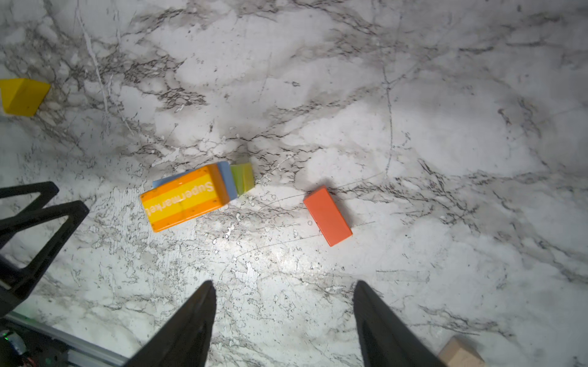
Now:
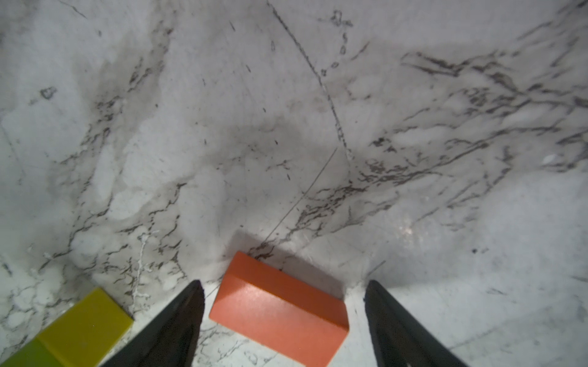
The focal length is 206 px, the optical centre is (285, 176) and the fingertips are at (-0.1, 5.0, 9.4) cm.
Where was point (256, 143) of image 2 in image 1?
[358, 152]
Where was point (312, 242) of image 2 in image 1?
[353, 199]
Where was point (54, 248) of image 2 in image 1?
[243, 135]
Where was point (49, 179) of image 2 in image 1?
[267, 110]
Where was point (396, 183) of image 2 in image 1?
[394, 196]
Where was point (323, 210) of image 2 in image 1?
[365, 189]
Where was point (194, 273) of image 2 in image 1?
[298, 183]
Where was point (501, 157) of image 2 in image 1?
[430, 207]
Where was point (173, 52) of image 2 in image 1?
[351, 106]
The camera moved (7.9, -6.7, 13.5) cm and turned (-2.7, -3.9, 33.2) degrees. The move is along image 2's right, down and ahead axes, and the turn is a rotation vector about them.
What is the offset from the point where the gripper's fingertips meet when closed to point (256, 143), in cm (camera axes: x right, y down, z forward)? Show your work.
Match in image 1: (358, 152)
Lens distortion: small
Without the rotation = (358, 152) rotated by (2.7, 3.9, -33.2) degrees = (345, 100)
Disparity in x = 345 − 256 = 89 px
Pixels from centre = 345 − 285 = 60 px
Depth = (focal length × move right − pixels from centre × move ahead) / disparity = (206 × 7.9 − 60 × 13.5) / 89 = (1627.4 − 810) / 89 = 817.4 / 89 = 9.2 cm
Right of the camera = (x − centre x) × depth / focal length = (256 − 285) × 9.2 / 206 = -1.3 cm
Down from the camera = (y − centre y) × depth / focal length = (143 − 176) × 9.2 / 206 = -1.5 cm
Offset = (right, down, depth) − fingertips = (-1.3, -1.5, 9.2) − (-0.1, 5.0, 9.4) = (-1.2, -6.5, -0.2) cm
Is that point where the fingertips would close? no
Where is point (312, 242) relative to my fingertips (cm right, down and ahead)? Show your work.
Match in image 1: (353, 199)
Lens distortion: small
Without the rotation = (353, 199) rotated by (2.7, 3.9, -33.2) degrees = (367, 144)
Disparity in y = 144 − 242 = -98 px
Pixels from centre = 144 − 176 = -32 px
Depth = (focal length × move down − pixels from centre × move ahead) / disparity = (206 × (-6.7) − (-32) × 13.5) / (-98) = (-1380.2 − (-432)) / (-98) = -948.2 / (-98) = 9.7 cm
Right of the camera ≈ 1.2 cm
Down from the camera ≈ 2.9 cm
Offset = (right, down, depth) − fingertips = (1.2, 2.9, 9.7) − (-0.1, 5.0, 9.4) = (1.3, -2.1, 0.3) cm
Is that point where the fingertips would close? maybe
